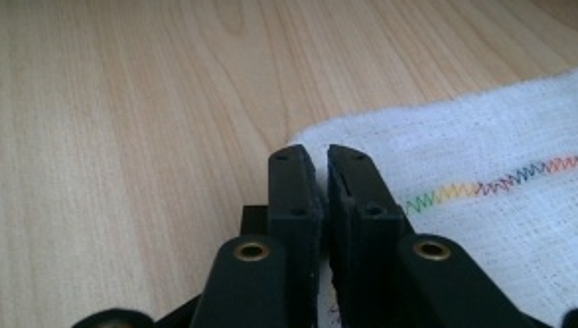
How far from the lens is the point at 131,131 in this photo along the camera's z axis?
119mm

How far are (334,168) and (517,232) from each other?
0.043 m

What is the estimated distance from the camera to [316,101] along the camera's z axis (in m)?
0.129

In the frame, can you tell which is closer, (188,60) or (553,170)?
(553,170)

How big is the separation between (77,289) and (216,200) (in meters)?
0.038

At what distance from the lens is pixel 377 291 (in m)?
0.076

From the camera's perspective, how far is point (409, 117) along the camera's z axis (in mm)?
112

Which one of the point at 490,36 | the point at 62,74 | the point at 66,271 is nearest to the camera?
the point at 66,271

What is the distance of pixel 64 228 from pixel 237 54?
70 millimetres

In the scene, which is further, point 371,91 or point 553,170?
point 371,91

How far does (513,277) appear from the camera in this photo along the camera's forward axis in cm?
9.1

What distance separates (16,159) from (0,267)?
0.028 meters

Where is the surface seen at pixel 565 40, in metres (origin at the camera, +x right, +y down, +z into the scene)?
(0.098, -0.044, 0.152)

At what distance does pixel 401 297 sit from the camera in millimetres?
67

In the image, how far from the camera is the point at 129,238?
0.107 metres

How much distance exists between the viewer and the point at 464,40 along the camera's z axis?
0.481ft

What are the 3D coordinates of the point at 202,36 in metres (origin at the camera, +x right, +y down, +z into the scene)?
(-0.028, -0.041, 0.135)
